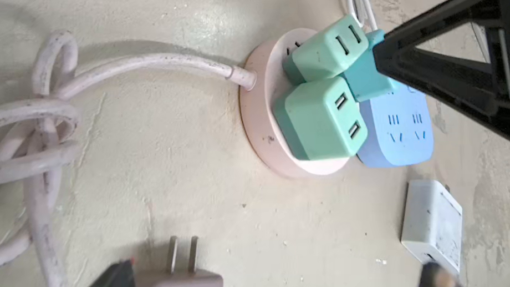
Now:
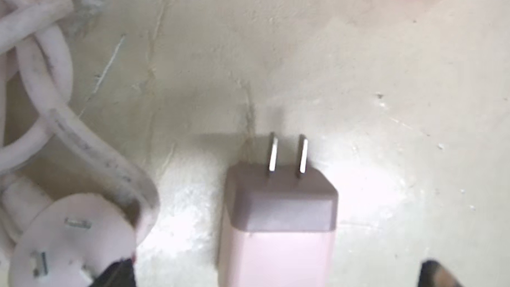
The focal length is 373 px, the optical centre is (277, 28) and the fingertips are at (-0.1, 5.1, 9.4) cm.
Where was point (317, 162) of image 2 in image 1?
[202, 264]
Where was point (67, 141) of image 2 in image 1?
[43, 246]
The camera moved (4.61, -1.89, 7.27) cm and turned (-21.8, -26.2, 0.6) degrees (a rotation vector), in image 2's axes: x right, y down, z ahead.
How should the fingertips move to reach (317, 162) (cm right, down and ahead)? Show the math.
Same point in image 1: (202, 264)
Lens distortion: small, but non-square pixels can throw off triangulation
Estimated depth ≈ 16.8 cm
Right of the camera ≈ 1.8 cm
Down from the camera ≈ 5.7 cm
Offset = (right, down, depth) − fingertips = (1.8, 5.7, 16.8) − (-0.1, 5.1, 9.4) = (1.9, 0.6, 7.4) cm
Between the fingers? no
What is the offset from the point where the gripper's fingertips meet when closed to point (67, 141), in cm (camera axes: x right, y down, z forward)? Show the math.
Same point in image 1: (43, 246)
Lens distortion: small
With the camera's turn undone = (43, 246) rotated by (21.8, 26.2, -0.6) degrees = (254, 67)
Shift in x = 254 − 67 = 187 px
Pixels from centre = 254 − 277 = -23 px
Depth = (focal length × move right − pixels from centre × move ahead) / shift = (373 × 4.61 − (-23) × 7.27) / 187 = (1719.53 − (-167.21)) / 187 = 1886.74 / 187 = 10.1 cm
Right of the camera ≈ -5.7 cm
Down from the camera ≈ 2.9 cm
Offset = (right, down, depth) − fingertips = (-5.7, 2.9, 10.1) − (-0.1, 5.1, 9.4) = (-5.6, -2.2, 0.7) cm
Between the fingers? no
